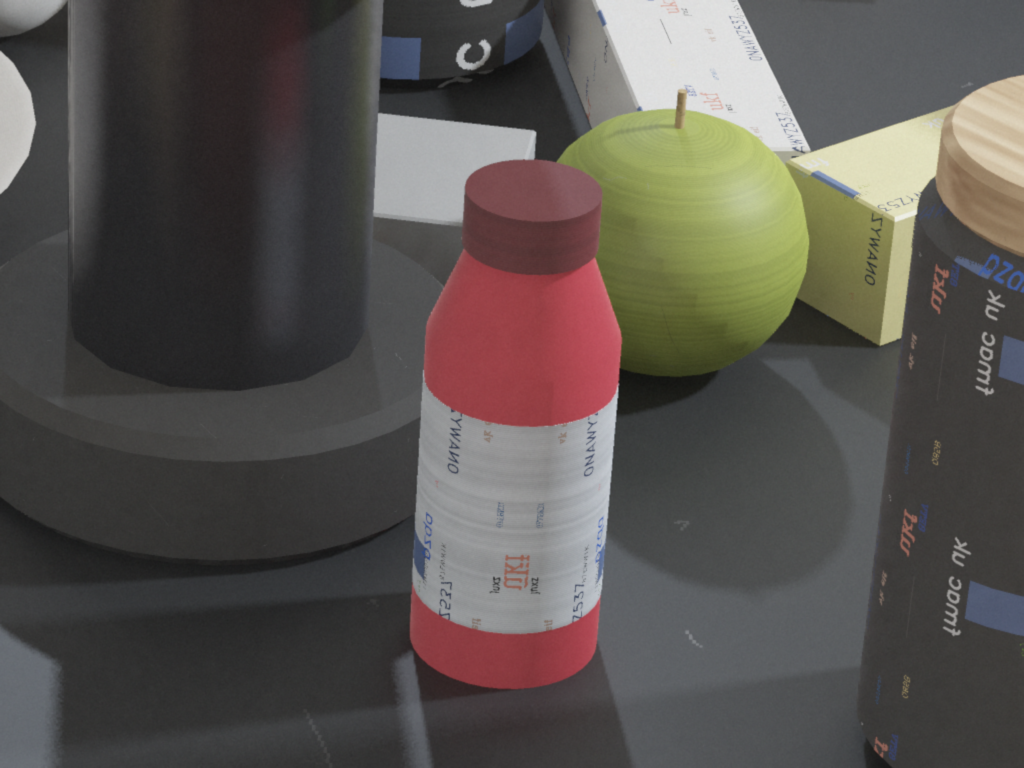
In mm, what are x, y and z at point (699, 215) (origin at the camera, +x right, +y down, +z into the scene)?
(47, -42, 967)

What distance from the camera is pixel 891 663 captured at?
84.1 centimetres

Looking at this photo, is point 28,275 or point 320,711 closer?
point 320,711

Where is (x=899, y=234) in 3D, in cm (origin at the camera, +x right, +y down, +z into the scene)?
(10.2, -3.9, 101.3)

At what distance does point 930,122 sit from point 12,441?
0.288m

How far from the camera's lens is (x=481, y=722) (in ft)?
2.838

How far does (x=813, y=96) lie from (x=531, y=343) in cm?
34.7

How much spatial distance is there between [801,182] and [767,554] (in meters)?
0.139

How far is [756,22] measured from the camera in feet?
3.966

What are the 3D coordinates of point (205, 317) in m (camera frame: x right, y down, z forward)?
(-0.072, -0.016, 0.908)

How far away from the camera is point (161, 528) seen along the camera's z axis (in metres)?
0.906

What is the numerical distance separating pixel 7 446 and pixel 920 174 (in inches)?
10.45

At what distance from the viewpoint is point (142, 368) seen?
919 millimetres

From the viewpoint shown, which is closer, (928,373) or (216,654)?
(928,373)

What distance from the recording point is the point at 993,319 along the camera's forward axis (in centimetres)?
78.4

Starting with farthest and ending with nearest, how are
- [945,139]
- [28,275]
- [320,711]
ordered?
[28,275]
[320,711]
[945,139]

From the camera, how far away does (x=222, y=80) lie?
0.878 meters

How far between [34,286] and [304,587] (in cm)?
11.1

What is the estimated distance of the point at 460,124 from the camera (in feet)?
3.535

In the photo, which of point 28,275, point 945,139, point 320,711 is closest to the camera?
point 945,139

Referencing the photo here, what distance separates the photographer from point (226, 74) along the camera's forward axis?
2.878 feet

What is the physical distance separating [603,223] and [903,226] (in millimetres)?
90
